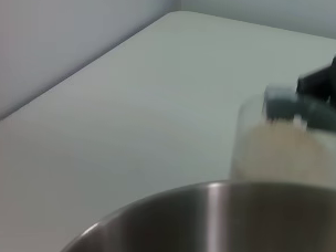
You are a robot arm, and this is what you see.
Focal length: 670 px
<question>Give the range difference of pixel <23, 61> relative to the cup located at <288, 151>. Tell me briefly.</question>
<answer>My estimate is 0.19 m.</answer>
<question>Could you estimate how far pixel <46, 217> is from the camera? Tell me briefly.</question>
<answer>Maybe 0.48 m.</answer>
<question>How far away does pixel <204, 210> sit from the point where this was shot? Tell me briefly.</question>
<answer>The depth is 0.35 m.</answer>
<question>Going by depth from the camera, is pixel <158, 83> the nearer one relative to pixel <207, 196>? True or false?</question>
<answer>False</answer>
